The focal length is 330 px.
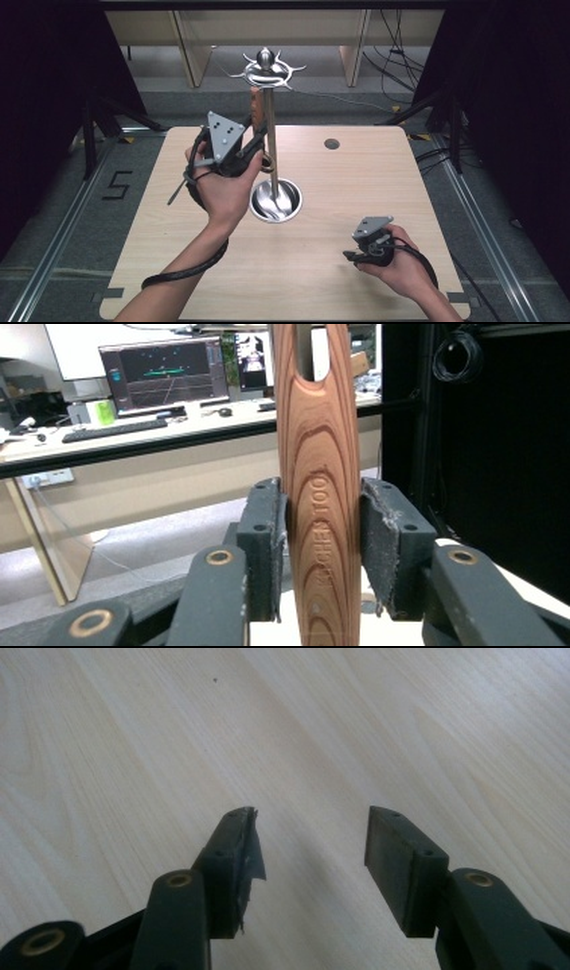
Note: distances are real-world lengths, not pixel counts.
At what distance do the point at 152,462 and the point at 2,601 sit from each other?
3.778ft

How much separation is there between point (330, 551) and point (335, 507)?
1.4 cm

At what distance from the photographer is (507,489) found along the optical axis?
1.19 meters

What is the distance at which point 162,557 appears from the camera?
6.862 feet

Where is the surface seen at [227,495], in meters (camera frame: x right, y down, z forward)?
(-0.318, 0.059, 1.845)

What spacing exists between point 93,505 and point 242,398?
107.8 centimetres

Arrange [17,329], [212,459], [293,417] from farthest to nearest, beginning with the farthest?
[17,329], [212,459], [293,417]

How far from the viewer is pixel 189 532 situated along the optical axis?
2387mm

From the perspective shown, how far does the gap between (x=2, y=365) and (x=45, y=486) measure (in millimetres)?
3106

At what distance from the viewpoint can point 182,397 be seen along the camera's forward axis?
201.7 cm

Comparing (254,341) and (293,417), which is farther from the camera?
(254,341)

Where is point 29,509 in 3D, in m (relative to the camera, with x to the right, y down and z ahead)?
(-1.168, 0.111, 1.529)

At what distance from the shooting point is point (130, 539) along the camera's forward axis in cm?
234.4

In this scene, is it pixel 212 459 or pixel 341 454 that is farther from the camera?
pixel 212 459

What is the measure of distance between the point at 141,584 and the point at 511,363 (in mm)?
2007

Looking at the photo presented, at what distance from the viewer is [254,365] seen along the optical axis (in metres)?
2.10

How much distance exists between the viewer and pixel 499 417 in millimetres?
1173

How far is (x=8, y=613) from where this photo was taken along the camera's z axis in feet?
5.65

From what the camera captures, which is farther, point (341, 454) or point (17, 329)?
point (17, 329)

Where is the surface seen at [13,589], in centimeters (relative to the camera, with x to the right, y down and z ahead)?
(-154.3, 59.2, 190.4)

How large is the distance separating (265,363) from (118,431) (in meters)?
1.00

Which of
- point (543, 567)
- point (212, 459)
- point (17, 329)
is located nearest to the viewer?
point (543, 567)

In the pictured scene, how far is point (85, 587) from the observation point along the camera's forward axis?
1.86 metres
